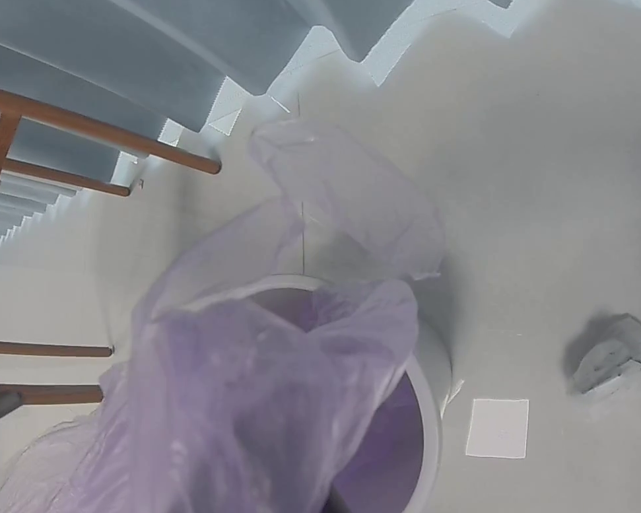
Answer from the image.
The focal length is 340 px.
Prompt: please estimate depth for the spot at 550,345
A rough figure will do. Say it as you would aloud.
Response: three hundred fifty-four millimetres

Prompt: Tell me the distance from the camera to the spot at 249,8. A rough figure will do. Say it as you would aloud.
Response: four hundred sixteen millimetres

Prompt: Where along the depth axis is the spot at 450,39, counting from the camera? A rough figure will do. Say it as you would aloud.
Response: four hundred twenty-eight millimetres

